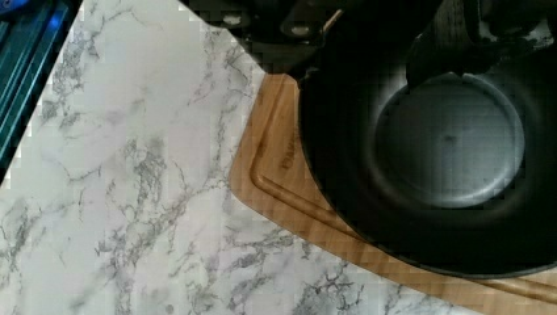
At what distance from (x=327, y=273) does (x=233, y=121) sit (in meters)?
0.139

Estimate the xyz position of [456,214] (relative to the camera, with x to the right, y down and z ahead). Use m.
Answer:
(0.106, 0.038, 0.250)

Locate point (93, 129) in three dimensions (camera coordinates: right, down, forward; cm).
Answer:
(-17.0, -2.1, 36.2)

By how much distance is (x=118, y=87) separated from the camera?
0.366 m

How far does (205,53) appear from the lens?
0.351 m

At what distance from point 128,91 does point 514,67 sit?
304 mm

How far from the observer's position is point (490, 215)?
242mm

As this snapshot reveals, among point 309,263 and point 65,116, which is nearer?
point 309,263

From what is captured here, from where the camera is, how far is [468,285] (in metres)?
0.242

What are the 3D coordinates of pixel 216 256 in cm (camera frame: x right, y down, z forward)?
(-5.1, 7.8, 30.4)

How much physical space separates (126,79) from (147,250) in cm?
15.4

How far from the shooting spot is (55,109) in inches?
14.90

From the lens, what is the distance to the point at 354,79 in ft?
0.856

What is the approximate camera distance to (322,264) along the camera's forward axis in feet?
0.928

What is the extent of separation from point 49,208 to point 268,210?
20.9cm

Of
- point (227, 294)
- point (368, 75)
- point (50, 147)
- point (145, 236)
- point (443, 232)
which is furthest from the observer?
point (50, 147)

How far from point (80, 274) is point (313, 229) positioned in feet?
0.662

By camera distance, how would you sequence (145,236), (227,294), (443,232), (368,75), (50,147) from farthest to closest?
1. (50,147)
2. (145,236)
3. (227,294)
4. (368,75)
5. (443,232)

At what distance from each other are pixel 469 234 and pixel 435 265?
2.00 inches

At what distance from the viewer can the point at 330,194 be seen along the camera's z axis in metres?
0.217

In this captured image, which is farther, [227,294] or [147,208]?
[147,208]

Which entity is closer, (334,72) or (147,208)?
(334,72)

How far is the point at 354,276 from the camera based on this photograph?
0.276 metres
